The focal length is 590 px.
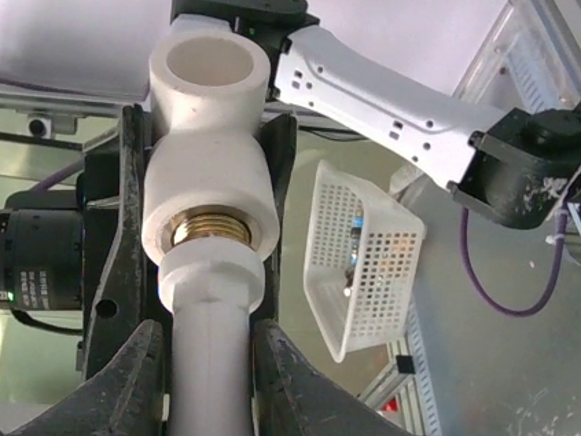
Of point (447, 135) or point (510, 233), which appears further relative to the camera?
point (510, 233)

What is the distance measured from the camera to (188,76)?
169mm

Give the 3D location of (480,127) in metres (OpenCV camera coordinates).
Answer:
(0.144, -0.069, 0.485)

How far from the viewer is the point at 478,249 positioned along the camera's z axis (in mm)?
765

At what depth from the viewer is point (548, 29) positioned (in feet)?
2.222

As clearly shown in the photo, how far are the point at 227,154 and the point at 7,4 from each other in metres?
0.680

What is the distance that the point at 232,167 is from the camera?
0.506ft

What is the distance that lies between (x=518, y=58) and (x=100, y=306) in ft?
2.126

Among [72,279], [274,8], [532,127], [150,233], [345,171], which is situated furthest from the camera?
[345,171]

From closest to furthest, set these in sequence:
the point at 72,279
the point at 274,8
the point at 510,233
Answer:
the point at 72,279, the point at 274,8, the point at 510,233

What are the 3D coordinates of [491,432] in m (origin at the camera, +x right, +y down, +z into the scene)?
(0.227, 0.246, 0.694)

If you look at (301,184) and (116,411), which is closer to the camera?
(116,411)

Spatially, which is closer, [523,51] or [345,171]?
[523,51]

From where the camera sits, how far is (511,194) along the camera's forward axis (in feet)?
1.578

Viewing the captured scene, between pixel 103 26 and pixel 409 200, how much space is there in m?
0.528

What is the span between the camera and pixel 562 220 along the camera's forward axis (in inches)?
24.33

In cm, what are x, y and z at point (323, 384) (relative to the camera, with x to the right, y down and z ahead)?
(0.5, 2.7, 9.6)

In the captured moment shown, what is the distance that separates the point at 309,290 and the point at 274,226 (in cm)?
101.2

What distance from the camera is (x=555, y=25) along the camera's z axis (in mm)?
665

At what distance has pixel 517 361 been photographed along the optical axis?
2.171 feet

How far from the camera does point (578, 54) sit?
2.070 feet

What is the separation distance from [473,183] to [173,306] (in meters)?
0.403

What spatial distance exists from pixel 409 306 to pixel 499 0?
0.438 metres
